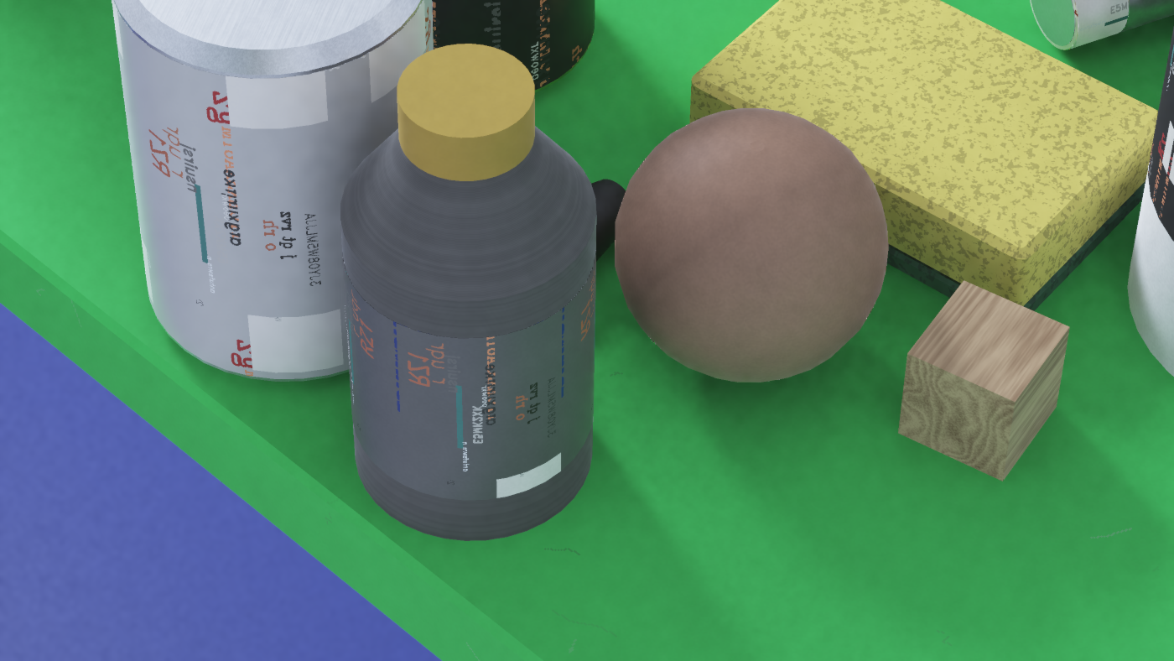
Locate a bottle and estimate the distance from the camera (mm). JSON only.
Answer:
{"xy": [470, 304], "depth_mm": 737}

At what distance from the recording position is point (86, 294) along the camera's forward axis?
85.0cm

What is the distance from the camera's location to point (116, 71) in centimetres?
90.7

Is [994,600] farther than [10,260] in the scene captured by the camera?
No

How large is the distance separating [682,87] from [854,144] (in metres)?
0.072

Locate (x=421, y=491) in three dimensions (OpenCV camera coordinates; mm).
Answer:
(-39, 38, 786)

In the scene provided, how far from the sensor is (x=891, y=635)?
778 millimetres

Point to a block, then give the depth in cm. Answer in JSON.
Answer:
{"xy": [983, 380], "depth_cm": 79.4}

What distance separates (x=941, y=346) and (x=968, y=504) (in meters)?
0.039

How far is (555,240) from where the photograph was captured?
0.741m

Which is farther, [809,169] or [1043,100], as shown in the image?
[1043,100]

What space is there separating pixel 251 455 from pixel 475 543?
6.5cm

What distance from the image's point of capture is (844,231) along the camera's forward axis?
0.792 metres

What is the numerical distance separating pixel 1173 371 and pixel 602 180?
0.152 meters

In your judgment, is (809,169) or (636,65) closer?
(809,169)

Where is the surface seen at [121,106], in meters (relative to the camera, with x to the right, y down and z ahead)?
(-0.124, -0.060, 0.897)

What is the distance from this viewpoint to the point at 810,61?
2.858 ft

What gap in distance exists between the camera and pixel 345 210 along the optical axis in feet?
2.468

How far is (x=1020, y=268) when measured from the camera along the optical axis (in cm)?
82.8
